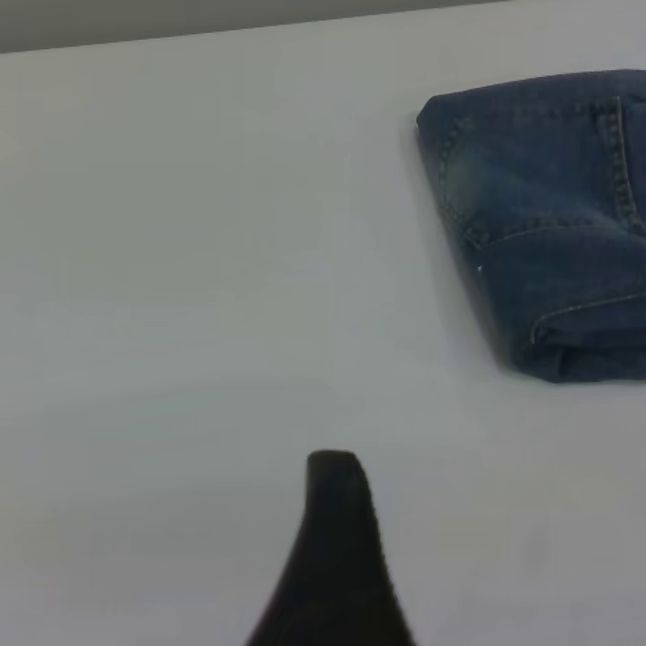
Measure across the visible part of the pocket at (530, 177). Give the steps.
True size: about 12.5 cm
Opposite edges: (440, 186), (628, 168)
Size in the image = sqrt((628 - 440)^2 + (186 - 168)^2) = 189 px
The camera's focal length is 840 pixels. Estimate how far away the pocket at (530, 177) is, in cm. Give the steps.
Distance from the camera = focal length * true size / size in the image = 840 * 12.5 / 189 = 55.6 cm
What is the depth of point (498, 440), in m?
0.487
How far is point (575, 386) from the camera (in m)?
0.509
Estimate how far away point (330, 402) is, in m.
0.502
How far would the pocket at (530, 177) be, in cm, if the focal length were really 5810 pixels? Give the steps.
Distance from the camera = focal length * true size / size in the image = 5810 * 12.5 / 189 = 384.3 cm
